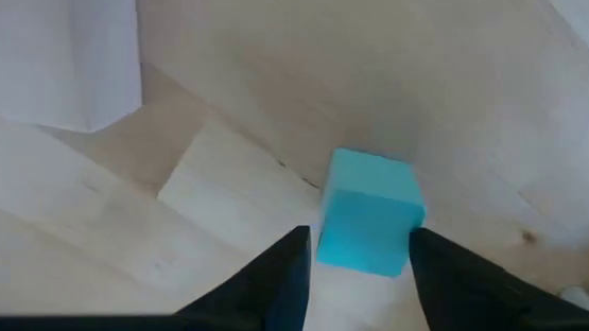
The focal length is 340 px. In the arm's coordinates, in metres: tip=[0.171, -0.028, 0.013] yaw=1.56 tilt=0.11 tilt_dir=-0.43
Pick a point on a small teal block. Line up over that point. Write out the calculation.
Small teal block: at (367, 212)
Going straight down, the gripper lands at: (366, 241)
Offset right in the picture ≈ 0.000 m
Offset up in the picture ≈ 0.011 m
Picture right, in the arm's axes = (cos(yaw), sin(yaw)) = (cos(1.56), sin(1.56)) = (0.011, 1.000)
Picture up, in the arm's axes = (-sin(yaw), cos(yaw)) = (-1.000, 0.011)
Move = offset right × picture right + offset up × picture up = 0.000 × (0.011, 1.000) + 0.011 × (-1.000, 0.011) = (-0.011, 0.000) m
Target = tip + move = (0.171, -0.028) + (-0.011, 0.000) = (0.160, -0.028) m
Distance to move = √((-0.011)² + 0.000²) = 0.011 m
Lined up to begin with (within 0.02 m)? 0.011 < 0.02, so yes
